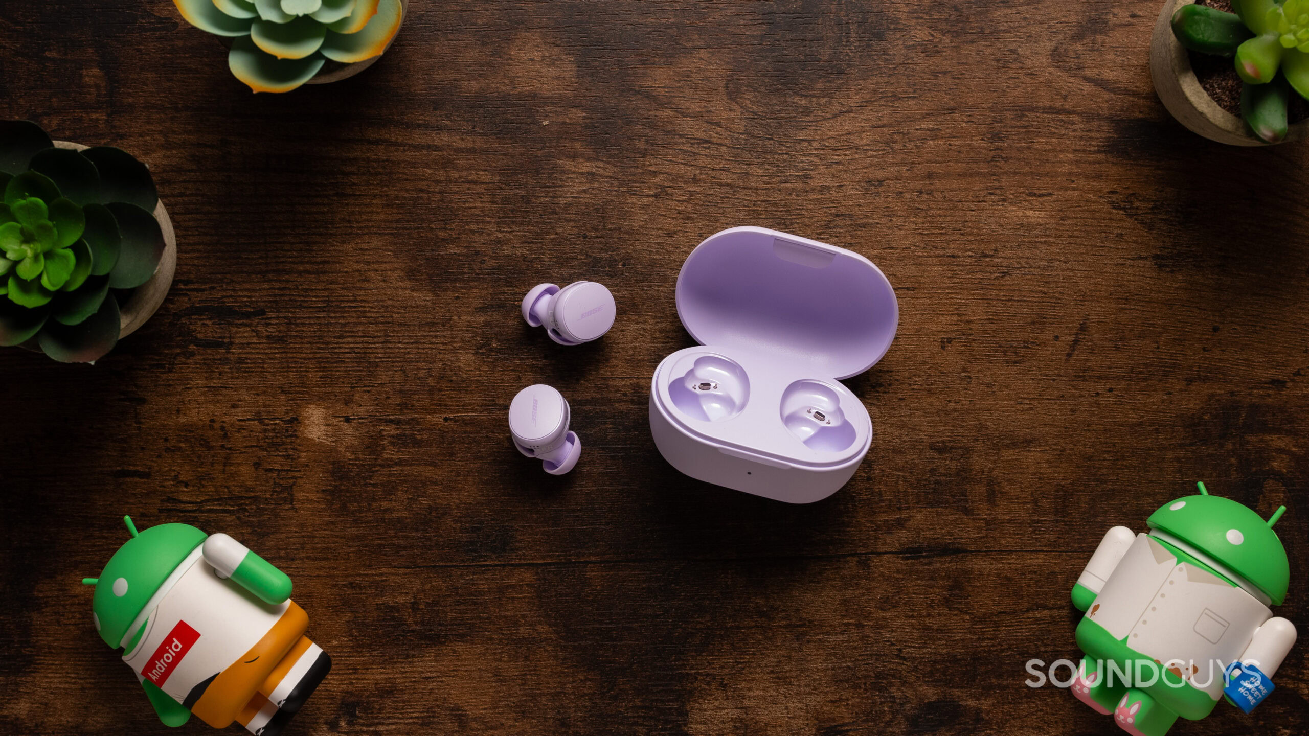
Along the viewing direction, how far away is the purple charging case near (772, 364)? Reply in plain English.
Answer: The range from the camera to the purple charging case near (772, 364) is 263 mm.
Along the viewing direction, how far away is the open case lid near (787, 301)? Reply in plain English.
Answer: The range from the camera to the open case lid near (787, 301) is 262 mm.
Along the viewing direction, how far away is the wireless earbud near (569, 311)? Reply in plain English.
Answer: The range from the camera to the wireless earbud near (569, 311) is 254 mm.
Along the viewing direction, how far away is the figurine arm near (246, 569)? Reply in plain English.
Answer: The range from the camera to the figurine arm near (246, 569) is 235 mm.
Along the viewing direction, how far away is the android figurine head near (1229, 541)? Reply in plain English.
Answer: The range from the camera to the android figurine head near (1229, 541) is 238 mm.
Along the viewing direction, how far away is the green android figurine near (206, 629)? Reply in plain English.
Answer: The range from the camera to the green android figurine near (206, 629) is 235 mm.
